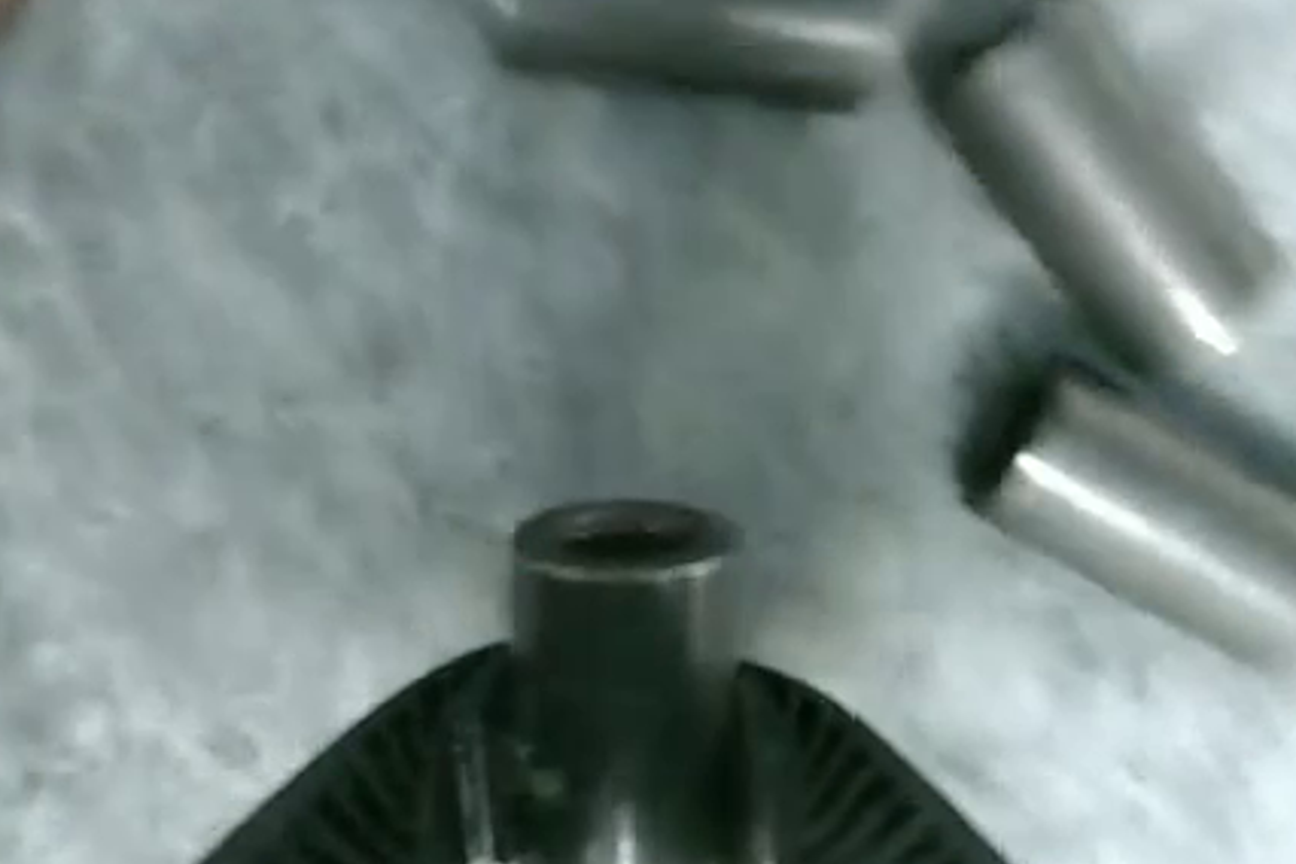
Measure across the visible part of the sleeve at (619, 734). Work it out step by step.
True size ≈ 2.3 cm
Edges: (460, 752), (744, 721)
Size in pixels = √((744 − 460)² + (752 − 721)²) = 286 px
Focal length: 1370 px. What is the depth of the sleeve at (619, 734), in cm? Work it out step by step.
Depth = focal length × true size / size in pixels = 1370 × 2.3 / 286 = 11.0 cm
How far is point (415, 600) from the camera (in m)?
0.129
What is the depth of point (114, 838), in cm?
12.6
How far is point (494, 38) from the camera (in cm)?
12.2
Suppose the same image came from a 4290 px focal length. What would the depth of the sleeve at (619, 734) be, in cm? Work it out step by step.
Depth = focal length × true size / size in pixels = 4290 × 2.3 / 286 = 34.5 cm
